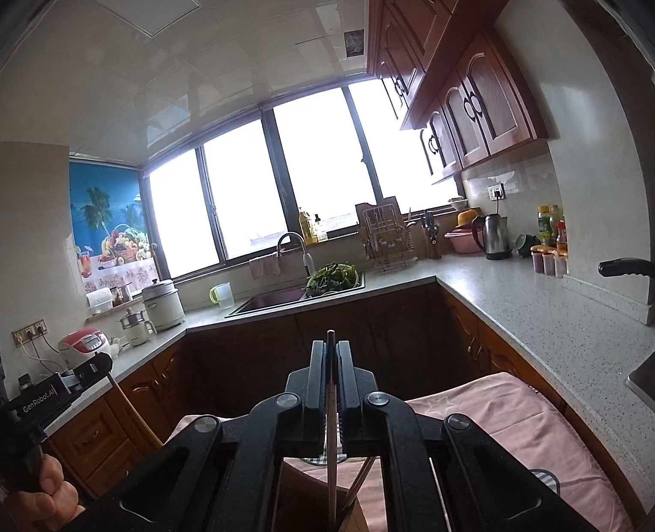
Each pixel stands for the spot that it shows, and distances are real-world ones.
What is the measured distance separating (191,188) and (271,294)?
1248 millimetres

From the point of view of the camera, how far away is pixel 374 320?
1.244 meters

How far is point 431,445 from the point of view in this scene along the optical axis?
60 millimetres

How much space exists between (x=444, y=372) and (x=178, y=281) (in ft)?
7.068

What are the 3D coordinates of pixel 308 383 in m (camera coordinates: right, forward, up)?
(-0.007, 0.089, -0.043)

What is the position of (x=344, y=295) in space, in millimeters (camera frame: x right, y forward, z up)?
(83, 1257, -141)

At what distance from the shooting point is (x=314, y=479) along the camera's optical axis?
7.36 inches

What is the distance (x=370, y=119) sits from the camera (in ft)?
5.976

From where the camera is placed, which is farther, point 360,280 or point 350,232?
point 350,232

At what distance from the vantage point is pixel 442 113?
1088 mm

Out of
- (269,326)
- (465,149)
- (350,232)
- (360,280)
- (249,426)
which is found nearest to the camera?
(249,426)

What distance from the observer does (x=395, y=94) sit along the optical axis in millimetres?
1401

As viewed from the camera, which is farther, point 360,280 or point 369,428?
point 360,280

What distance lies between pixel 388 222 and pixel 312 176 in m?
0.753

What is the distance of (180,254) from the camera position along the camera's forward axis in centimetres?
215.7

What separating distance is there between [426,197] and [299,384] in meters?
1.964

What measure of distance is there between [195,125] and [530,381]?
2.551m

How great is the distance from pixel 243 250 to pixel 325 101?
1401 mm

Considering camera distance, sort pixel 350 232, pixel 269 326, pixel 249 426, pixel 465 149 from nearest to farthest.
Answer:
pixel 249 426
pixel 465 149
pixel 269 326
pixel 350 232

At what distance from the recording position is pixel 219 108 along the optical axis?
66.62 inches

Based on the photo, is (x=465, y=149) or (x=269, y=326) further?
(x=269, y=326)

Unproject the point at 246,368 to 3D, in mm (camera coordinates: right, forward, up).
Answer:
(-469, 1380, -587)

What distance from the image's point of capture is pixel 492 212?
1.385 metres
